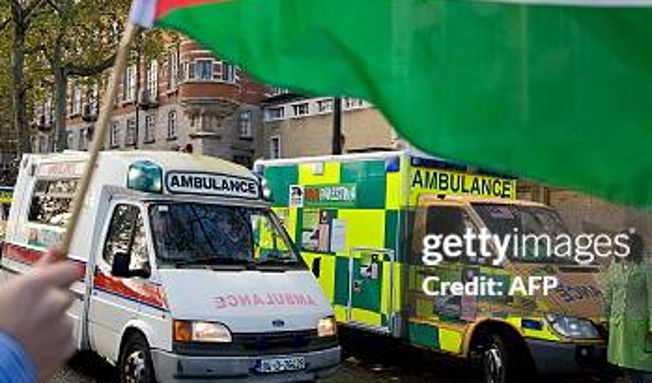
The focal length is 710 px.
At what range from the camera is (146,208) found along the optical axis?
26.1 feet

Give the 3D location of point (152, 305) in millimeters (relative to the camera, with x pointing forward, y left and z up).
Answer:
(7187, 1750, -1143)

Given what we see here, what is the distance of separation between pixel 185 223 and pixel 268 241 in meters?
1.07

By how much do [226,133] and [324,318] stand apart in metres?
34.9

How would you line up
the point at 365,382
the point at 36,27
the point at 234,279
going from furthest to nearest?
the point at 36,27, the point at 365,382, the point at 234,279

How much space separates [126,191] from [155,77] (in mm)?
39439

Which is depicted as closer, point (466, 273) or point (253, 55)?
point (253, 55)

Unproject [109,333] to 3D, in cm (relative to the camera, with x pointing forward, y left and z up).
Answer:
(800, 243, -159)

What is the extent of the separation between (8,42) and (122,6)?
6.93 m

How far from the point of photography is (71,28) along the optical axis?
89.1 feet

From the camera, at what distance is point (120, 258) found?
23.6ft

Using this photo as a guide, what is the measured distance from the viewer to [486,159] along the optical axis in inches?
85.4

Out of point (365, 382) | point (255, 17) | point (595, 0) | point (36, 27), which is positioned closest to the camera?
point (595, 0)

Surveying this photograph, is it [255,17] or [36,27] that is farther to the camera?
[36,27]

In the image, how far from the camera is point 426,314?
9.85 m

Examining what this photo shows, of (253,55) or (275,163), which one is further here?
(275,163)

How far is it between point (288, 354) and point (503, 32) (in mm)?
5507

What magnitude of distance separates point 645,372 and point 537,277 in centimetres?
147

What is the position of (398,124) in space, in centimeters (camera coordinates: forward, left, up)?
(230, -23, 22)

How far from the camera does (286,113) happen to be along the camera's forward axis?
40.8m

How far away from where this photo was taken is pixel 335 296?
11224mm

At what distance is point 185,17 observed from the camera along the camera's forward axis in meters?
2.44

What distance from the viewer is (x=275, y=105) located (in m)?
41.6
